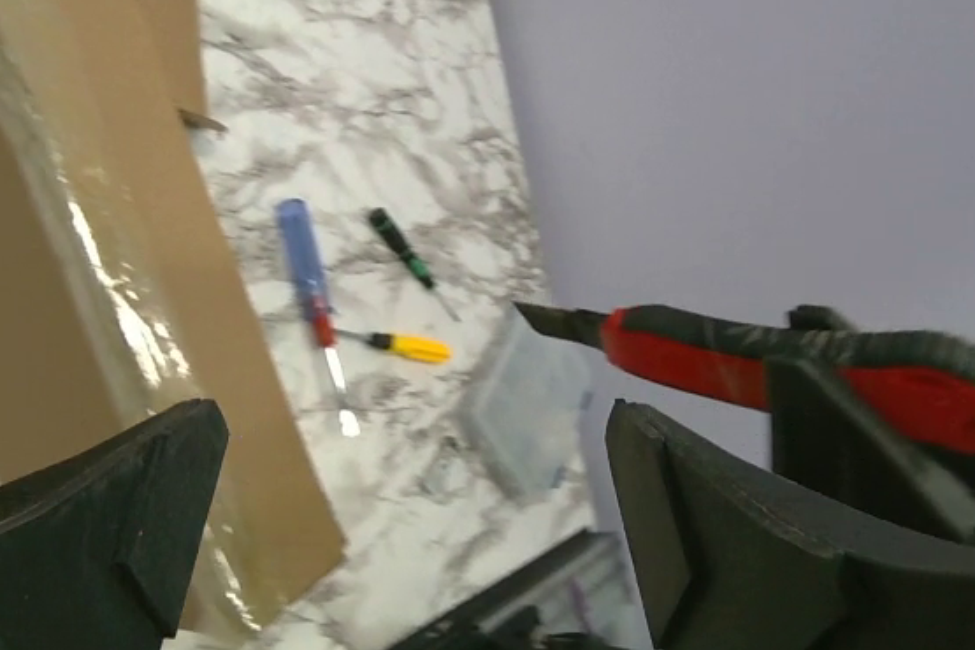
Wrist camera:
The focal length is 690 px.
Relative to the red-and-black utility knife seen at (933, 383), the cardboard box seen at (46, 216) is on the left in the image.
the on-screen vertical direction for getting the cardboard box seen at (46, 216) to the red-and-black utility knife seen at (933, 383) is down
